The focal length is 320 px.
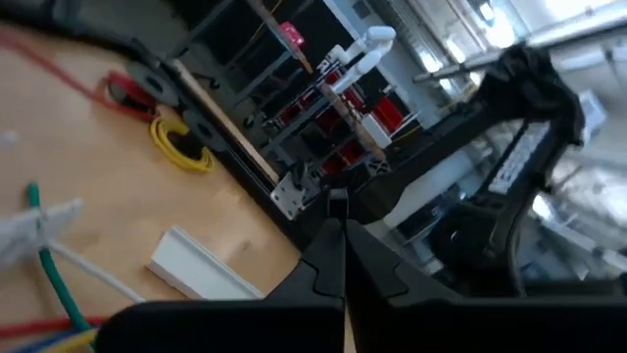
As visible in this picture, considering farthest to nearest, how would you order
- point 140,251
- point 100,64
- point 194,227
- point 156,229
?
1. point 100,64
2. point 194,227
3. point 156,229
4. point 140,251

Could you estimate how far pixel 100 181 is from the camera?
0.25m

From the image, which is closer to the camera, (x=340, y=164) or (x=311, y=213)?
(x=311, y=213)

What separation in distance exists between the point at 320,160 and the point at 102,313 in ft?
11.06

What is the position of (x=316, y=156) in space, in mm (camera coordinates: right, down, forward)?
(14, -255, 3544)

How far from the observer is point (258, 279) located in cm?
33.7

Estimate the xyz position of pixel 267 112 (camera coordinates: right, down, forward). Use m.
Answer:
(-0.576, -0.809, 3.833)

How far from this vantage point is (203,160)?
401mm

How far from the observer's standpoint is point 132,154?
1.002 ft

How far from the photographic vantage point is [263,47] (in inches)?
140.45

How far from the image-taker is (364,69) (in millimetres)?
2329

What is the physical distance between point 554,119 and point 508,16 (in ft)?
11.62

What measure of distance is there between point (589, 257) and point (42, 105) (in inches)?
206.07

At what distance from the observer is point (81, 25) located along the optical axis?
348mm

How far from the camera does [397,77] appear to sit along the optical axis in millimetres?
4429

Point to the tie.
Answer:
(337, 204)

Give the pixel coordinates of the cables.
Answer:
(58, 284)

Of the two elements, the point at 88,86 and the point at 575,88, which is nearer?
the point at 88,86

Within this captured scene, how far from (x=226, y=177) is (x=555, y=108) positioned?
1.342 ft
